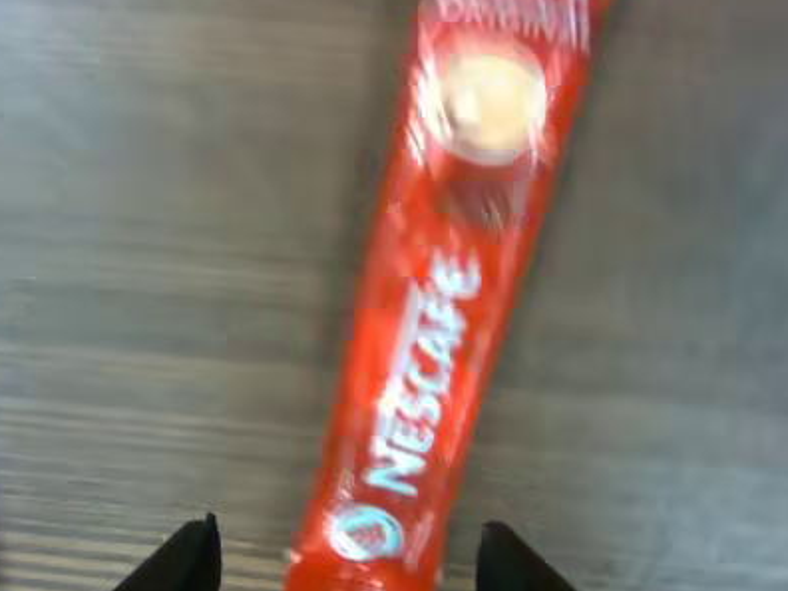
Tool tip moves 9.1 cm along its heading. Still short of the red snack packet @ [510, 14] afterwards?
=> no
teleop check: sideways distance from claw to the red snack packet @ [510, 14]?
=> right: 2.5 cm
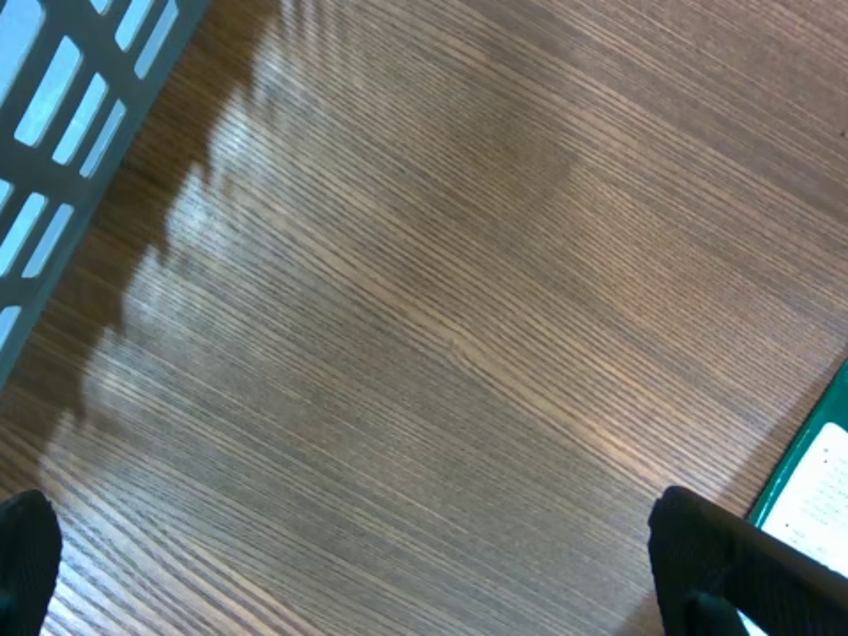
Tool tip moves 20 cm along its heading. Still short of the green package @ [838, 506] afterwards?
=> no
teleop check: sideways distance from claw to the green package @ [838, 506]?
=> right: 20.0 cm
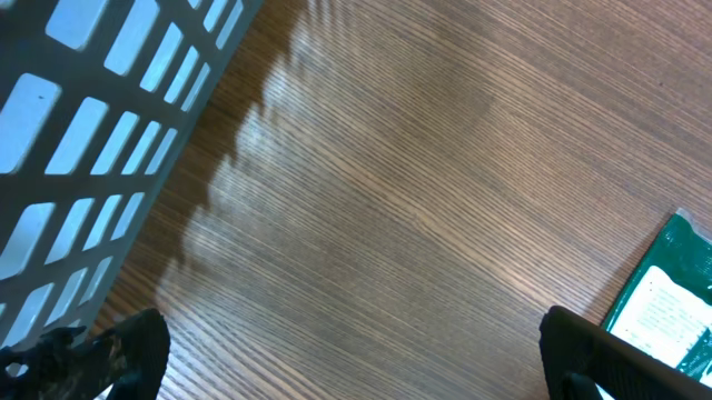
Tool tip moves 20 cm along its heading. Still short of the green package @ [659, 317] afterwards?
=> no
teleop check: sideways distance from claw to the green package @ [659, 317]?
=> right: 20.0 cm
